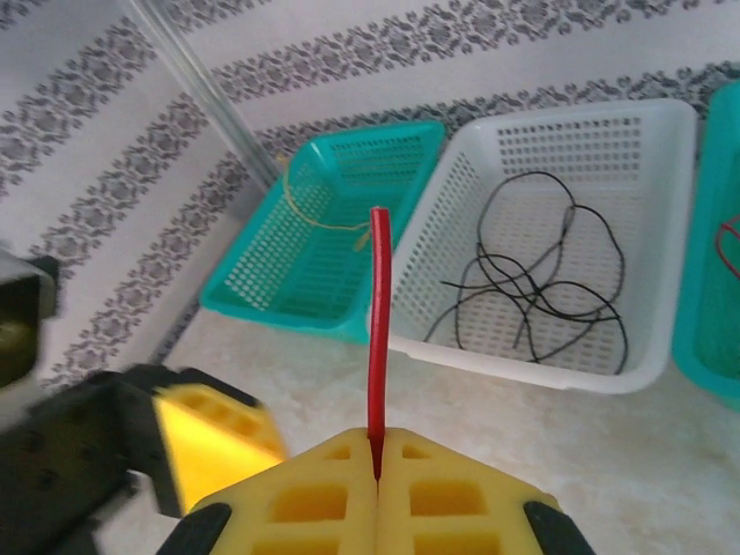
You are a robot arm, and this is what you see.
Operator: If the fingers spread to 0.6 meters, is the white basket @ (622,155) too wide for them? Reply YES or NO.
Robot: NO
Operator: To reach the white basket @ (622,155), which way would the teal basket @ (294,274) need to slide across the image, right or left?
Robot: right
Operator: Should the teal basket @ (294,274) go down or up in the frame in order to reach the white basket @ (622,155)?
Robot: up
